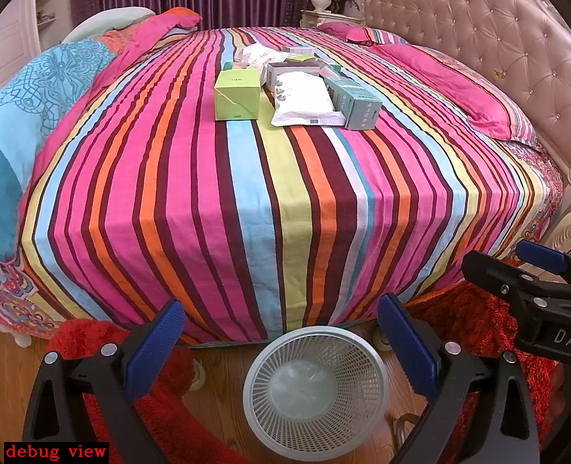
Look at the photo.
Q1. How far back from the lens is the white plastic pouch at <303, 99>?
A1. 10.3 inches

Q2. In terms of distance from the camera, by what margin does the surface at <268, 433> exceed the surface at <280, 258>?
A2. 1.5 inches

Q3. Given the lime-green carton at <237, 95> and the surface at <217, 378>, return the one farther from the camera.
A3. the surface at <217, 378>

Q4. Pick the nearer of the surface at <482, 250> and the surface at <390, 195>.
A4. the surface at <390, 195>

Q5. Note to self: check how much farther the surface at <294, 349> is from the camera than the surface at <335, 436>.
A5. 5.2 inches

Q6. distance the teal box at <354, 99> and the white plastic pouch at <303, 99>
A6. 2.5 inches

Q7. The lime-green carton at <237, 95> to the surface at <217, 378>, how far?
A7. 24.0 inches

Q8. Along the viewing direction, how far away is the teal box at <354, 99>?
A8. 9.7 inches

